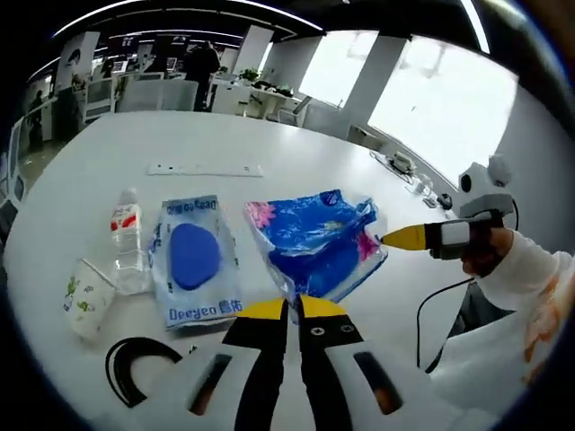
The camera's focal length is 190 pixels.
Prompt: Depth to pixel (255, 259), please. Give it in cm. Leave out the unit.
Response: 27.9

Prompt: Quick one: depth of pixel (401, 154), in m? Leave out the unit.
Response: 1.298

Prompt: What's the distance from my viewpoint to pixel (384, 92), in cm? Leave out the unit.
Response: 209.7

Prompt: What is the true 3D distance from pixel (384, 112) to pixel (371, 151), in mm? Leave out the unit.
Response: 1378

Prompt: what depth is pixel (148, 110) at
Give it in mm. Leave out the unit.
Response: 619

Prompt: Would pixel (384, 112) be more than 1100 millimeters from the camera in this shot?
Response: yes

